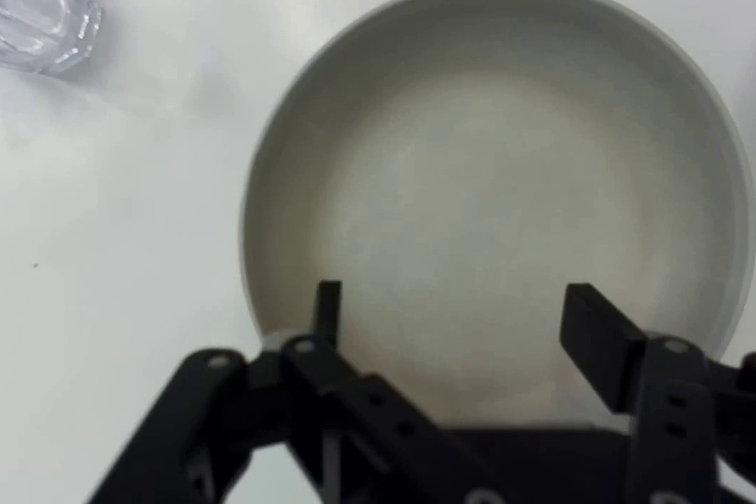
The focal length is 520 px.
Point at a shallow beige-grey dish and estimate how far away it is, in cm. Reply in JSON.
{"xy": [501, 161], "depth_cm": 26.2}
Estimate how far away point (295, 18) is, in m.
0.279
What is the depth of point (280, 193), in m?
0.258
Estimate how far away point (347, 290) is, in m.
0.270
